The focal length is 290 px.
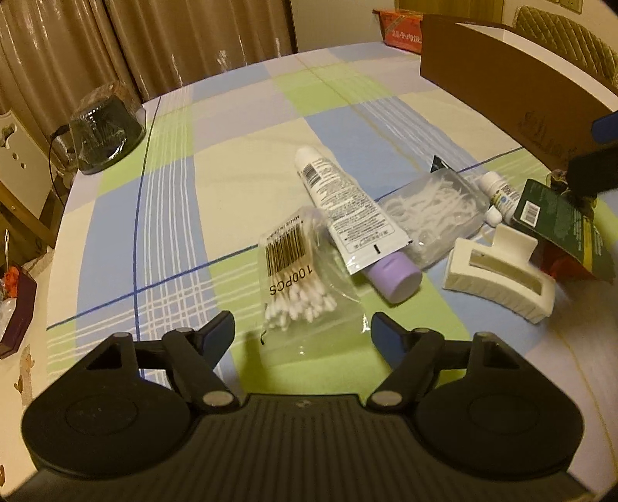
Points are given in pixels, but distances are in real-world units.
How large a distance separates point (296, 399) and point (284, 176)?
239mm

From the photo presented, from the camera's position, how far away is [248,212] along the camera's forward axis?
9.93 inches

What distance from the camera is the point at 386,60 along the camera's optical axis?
458 mm

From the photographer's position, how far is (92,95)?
1.090ft

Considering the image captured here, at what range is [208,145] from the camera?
329mm

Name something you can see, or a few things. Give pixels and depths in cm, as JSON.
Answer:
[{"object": "worktop", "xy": [247, 162], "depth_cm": 29.6}, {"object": "cotton swab bag", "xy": [299, 278], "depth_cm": 17.3}]

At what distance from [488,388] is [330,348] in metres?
0.125

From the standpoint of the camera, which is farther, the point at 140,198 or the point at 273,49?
the point at 273,49

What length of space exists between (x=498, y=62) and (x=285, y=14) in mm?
1239

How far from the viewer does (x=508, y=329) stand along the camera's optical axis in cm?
15.8

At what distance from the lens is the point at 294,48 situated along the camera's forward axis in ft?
3.954

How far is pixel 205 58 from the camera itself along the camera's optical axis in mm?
1135

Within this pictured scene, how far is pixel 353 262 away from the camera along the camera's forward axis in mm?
178

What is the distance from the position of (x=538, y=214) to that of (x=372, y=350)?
0.165 m

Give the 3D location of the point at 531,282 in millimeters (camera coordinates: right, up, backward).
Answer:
(158, -25, -152)

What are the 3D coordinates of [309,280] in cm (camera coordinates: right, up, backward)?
(0.3, -2.0, -17.0)

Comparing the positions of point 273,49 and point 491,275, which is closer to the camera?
point 491,275

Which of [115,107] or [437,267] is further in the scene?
[115,107]
